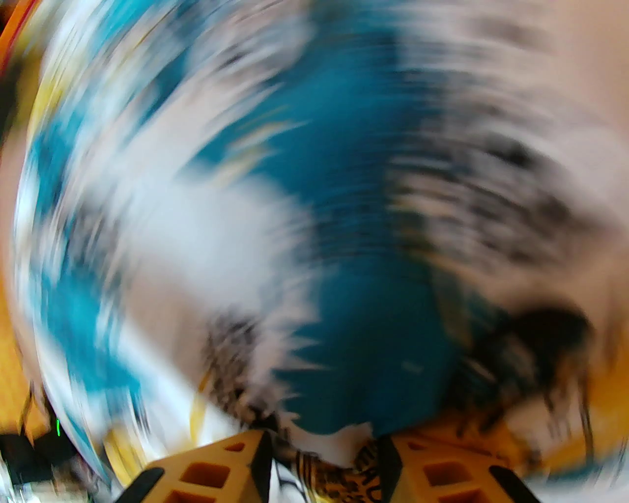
Input: Tell me how far into the scene point (488, 370) sits, measured from the camera. In m, please.
Output: About 0.068 m
Input: How far is point (460, 374) from where the picture was taken? In m, please.
Output: About 0.071 m
Input: Let me know the depth of point (419, 415). In m, please.
Output: About 0.076 m
Input: Can you tell how far point (588, 327) is from the camera? In m, please.
Output: About 0.054 m
Input: Tell me the distance between the camera and point (389, 55). In m, please.
Output: About 0.064 m
